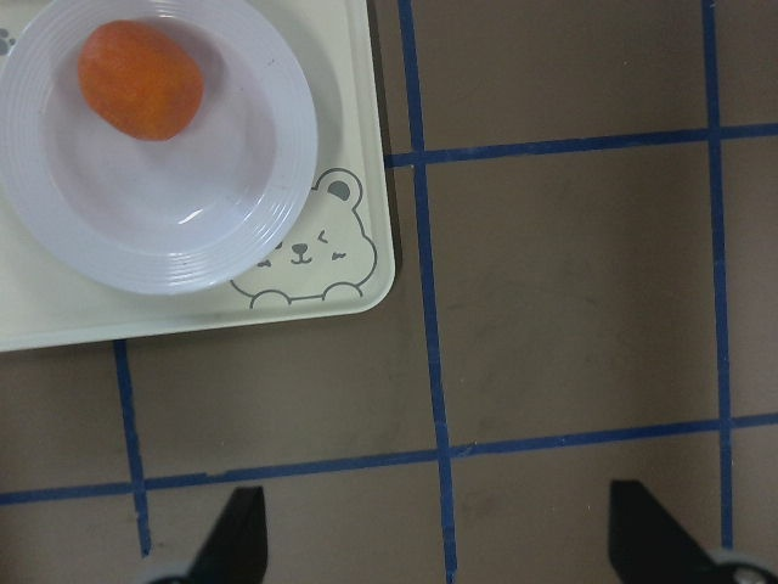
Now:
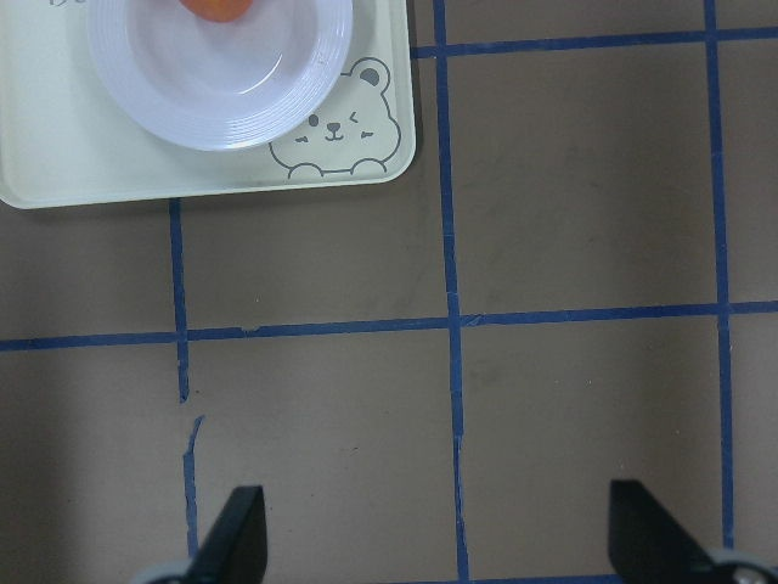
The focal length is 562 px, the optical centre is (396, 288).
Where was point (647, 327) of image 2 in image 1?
[646, 448]
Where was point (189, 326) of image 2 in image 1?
[146, 475]
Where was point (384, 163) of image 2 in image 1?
[360, 287]
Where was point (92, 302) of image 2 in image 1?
[33, 456]
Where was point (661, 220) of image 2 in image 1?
[661, 336]
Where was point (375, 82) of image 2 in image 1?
[345, 196]
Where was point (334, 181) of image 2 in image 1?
[304, 313]
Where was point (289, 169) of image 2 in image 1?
[252, 298]
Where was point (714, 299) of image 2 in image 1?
[715, 415]
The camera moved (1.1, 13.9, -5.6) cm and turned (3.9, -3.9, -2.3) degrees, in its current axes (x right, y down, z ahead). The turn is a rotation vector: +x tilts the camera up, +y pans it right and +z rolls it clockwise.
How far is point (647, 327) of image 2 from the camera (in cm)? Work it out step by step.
Match in image 1: (646, 448)
Lens distortion: small
Without the rotation = (646, 448) rotated by (-3.9, 3.9, 2.3) degrees = (692, 508)
Parallax in y = 508 - 327 = 181 px
Pixels from centre = 508 - 288 = 220 px
Depth = (focal length * move down - pixels from centre * move ahead) / parallax = (562 * 13.9 - 220 * (-5.6)) / 181 = (7811.8 - (-1232)) / 181 = 9043.8 / 181 = 50.0 cm
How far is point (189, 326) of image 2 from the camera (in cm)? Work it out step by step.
Match in image 1: (146, 475)
Lens distortion: small
Without the rotation = (146, 475) rotated by (-3.9, 3.9, 2.3) degrees = (177, 503)
Parallax in y = 503 - 326 = 177 px
Pixels from centre = 503 - 288 = 215 px
Depth = (focal length * move down - pixels from centre * move ahead) / parallax = (562 * 13.9 - 215 * (-5.6)) / 177 = (7811.8 - (-1204)) / 177 = 9015.8 / 177 = 50.9 cm
